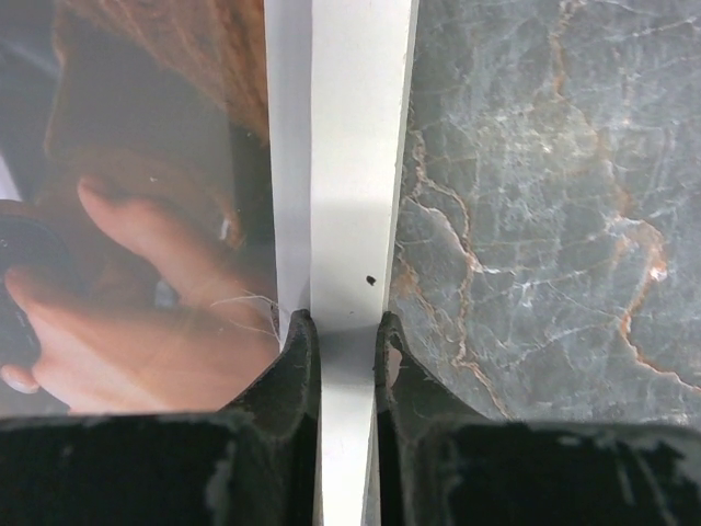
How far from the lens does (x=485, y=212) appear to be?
0.17 metres

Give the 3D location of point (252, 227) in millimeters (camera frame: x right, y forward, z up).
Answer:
(-37, 178, 13)

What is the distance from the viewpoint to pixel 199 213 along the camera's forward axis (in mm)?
176

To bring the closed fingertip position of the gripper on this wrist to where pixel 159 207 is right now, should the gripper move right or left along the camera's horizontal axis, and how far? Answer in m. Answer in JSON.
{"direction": "left", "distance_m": 0.071}

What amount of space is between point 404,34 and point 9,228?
17.4 cm

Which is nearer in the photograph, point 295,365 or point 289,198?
point 295,365

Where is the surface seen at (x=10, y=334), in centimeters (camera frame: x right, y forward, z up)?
(-15.2, 21.2, -3.2)

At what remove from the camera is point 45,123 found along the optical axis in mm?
164

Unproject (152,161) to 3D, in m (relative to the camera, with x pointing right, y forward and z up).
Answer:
(-0.070, 0.168, 0.036)

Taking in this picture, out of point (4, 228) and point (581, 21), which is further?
point (4, 228)

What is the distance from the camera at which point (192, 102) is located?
0.16 m

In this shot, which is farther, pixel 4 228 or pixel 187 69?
pixel 4 228

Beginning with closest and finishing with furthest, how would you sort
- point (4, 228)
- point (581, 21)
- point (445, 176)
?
1. point (581, 21)
2. point (445, 176)
3. point (4, 228)

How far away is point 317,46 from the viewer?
9.6cm

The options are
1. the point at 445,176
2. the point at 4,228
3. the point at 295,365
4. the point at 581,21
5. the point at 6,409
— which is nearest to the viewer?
the point at 295,365

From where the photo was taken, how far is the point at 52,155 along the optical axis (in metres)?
0.17

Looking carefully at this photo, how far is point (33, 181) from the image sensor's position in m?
0.17

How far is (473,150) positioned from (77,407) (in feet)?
0.71

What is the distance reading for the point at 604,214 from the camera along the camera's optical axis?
16.2 centimetres

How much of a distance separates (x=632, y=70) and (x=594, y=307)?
0.284 feet

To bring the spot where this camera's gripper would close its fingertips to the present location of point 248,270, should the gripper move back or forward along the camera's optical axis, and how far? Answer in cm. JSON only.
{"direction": "forward", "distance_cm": 3.8}

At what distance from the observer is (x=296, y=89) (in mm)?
142

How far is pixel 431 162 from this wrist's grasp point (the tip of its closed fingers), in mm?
60

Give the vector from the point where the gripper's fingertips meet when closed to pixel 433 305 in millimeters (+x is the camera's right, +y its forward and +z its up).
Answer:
(33, 40, 2)

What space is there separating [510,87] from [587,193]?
46 millimetres

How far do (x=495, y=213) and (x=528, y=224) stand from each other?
0.01 metres

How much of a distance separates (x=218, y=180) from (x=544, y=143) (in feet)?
0.37
